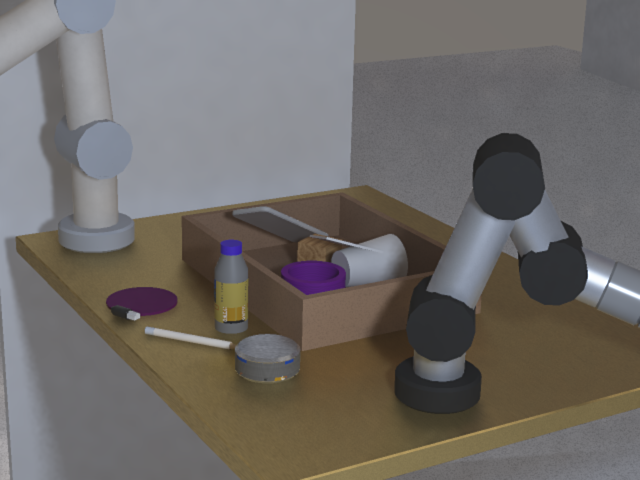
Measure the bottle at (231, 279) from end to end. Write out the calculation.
Actual size ≈ 13.2 cm
Endpoints: (231, 240), (231, 333)
Size in pixels = 333 − 240 = 93 px
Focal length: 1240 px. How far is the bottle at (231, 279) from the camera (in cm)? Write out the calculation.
Distance = focal length × actual size ÷ size in pixels = 1240 × 13.2 ÷ 93 = 176.0 cm
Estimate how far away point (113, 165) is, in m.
2.000
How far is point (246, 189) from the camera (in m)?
2.394
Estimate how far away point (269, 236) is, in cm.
206.2
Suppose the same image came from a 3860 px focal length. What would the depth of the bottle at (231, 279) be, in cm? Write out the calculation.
Distance = focal length × actual size ÷ size in pixels = 3860 × 13.2 ÷ 93 = 547.9 cm
